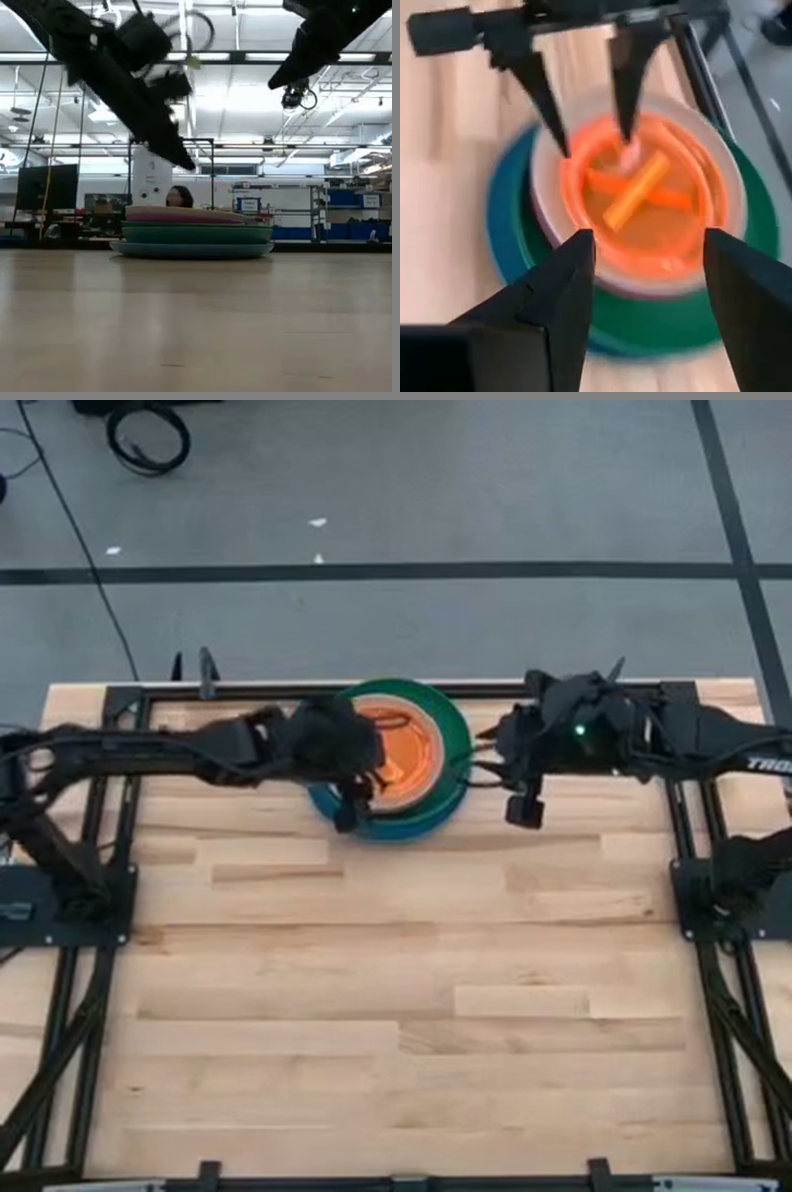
1. Please find the distance between the small translucent orange plate at pixel (650, 197) and the gripper's fingertips.
25.7 cm
